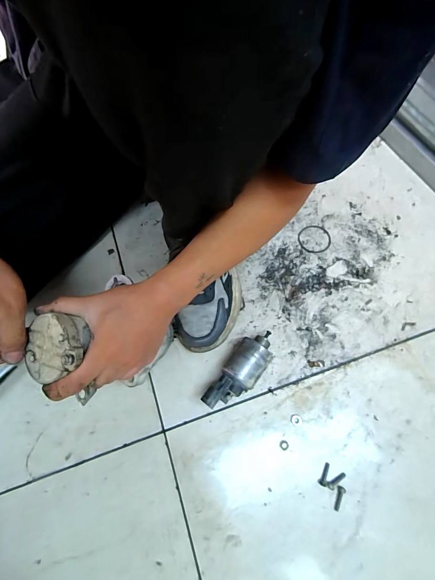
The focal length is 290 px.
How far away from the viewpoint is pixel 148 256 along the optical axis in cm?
52.2

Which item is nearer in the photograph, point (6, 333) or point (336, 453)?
point (6, 333)

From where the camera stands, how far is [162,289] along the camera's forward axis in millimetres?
301

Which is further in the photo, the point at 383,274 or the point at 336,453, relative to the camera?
the point at 383,274

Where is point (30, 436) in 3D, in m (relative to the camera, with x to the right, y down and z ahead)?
(-0.270, 0.212, 0.413)

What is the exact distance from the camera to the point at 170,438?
410 millimetres

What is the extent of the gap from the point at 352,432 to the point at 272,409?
0.386 feet

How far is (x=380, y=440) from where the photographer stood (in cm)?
40.7

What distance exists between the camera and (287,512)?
37.6 cm

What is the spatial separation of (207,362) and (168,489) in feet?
0.575

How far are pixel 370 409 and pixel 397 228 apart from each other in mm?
328

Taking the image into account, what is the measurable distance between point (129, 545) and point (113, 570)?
0.098 feet

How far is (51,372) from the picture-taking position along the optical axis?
266 millimetres

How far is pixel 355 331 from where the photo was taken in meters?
0.463

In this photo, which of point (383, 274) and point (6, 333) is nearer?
point (6, 333)

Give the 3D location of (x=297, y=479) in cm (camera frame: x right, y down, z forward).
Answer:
(10.9, 25.8, 38.8)

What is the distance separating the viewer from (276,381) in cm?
43.7

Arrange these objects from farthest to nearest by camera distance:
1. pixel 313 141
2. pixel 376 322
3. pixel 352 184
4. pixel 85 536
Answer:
pixel 352 184 > pixel 376 322 > pixel 85 536 > pixel 313 141

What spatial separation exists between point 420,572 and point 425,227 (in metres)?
0.513

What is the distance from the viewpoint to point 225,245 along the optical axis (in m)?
0.319

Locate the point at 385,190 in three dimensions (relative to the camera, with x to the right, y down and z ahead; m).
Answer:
(0.329, -0.195, 0.558)

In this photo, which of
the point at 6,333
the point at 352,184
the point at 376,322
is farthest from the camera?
the point at 352,184

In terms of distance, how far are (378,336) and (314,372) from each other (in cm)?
12.4
